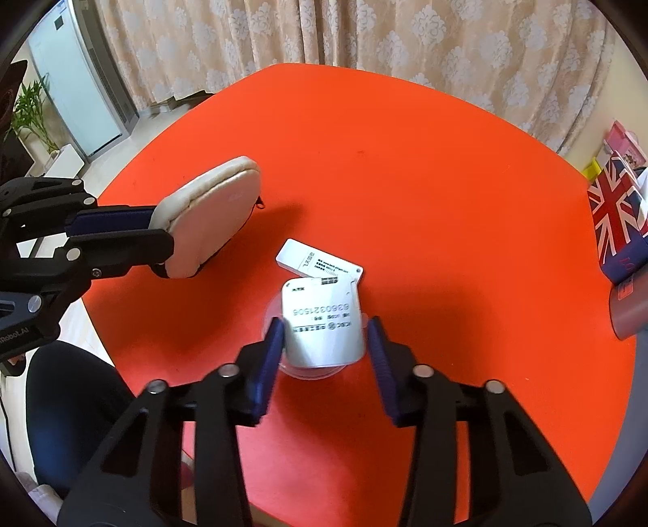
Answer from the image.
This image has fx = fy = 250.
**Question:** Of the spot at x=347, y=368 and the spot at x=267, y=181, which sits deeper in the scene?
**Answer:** spot at x=267, y=181

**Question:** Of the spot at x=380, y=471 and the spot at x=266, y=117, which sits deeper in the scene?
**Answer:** spot at x=266, y=117

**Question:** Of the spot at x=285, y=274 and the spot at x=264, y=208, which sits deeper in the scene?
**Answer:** spot at x=264, y=208

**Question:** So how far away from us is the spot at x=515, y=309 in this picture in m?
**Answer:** 0.147

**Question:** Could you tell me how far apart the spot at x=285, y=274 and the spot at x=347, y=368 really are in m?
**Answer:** 0.075

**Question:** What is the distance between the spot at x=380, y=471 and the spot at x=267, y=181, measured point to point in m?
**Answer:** 0.241

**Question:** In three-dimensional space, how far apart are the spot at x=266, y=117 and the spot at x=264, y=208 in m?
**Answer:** 0.158

